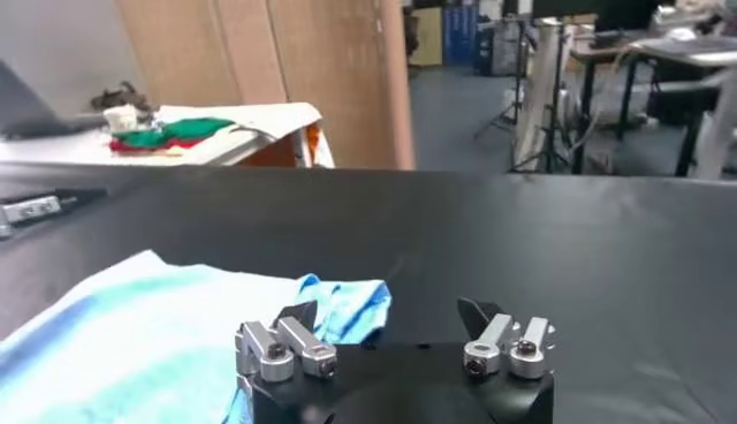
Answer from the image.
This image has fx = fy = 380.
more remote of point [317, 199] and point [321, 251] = Point [317, 199].
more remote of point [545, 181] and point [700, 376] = Point [545, 181].
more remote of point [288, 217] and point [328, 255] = Point [288, 217].
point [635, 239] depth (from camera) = 0.35 m.
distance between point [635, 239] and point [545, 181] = 0.13 m.
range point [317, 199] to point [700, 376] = 0.34 m.
